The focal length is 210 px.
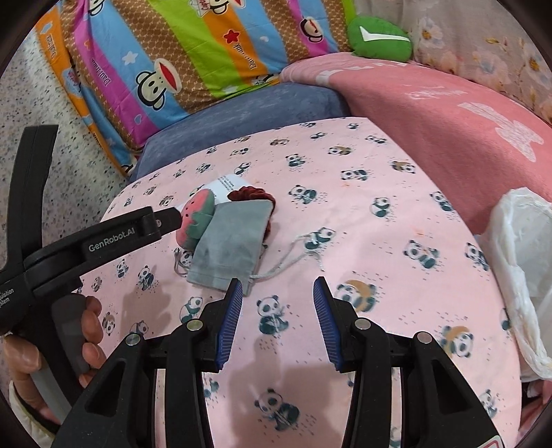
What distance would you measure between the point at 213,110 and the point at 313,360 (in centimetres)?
90.6

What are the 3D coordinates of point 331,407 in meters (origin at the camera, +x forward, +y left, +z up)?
(0.111, -0.038, -0.126)

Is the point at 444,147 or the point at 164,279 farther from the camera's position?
the point at 444,147

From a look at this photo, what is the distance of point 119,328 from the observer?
7.64 inches

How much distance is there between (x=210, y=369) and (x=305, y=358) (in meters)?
0.100

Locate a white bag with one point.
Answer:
(524,261)

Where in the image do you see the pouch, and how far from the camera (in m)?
[227, 241], 0.205 m

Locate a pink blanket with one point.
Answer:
(448,92)

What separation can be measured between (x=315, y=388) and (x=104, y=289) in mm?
322

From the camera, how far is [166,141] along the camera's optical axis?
59.5 centimetres

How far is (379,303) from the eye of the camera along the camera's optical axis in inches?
6.01

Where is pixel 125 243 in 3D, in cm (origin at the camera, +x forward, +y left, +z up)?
(10.0, 8.7, -0.7)

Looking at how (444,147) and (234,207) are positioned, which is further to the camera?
(444,147)

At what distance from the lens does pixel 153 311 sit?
0.201m

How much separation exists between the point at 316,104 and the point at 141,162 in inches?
24.13

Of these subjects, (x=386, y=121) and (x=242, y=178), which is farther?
(x=386, y=121)

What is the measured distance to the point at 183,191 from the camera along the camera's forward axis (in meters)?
0.345

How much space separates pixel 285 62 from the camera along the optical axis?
77.5 centimetres

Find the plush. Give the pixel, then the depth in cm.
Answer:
(193,216), 20.8 cm

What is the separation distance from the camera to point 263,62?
2.406 ft

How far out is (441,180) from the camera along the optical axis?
35.0 cm
